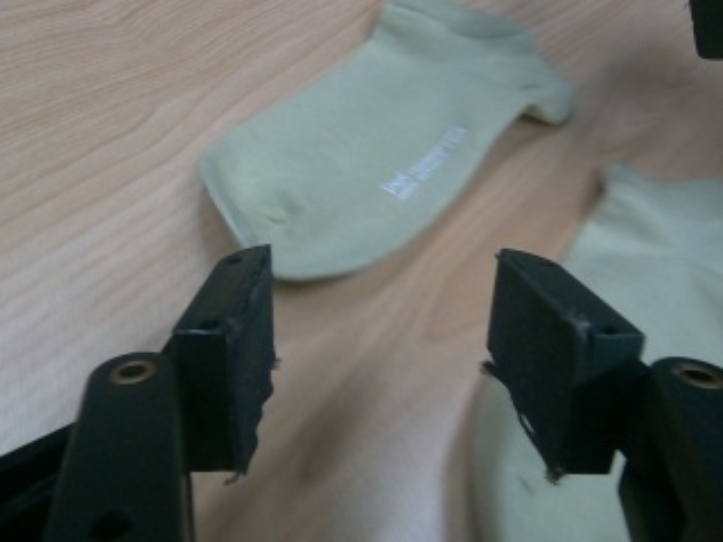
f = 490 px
**Question:** How far into the scene is pixel 172,235, counting from the camera (centimeters)?
**Answer:** 15.7

**Question:** How far into the scene is pixel 606,432, counting from the camera (centimeters)?
**Answer:** 7.8

**Question:** How far into the scene is pixel 330,418, counting from the camera (centimeters)?
**Answer:** 14.1

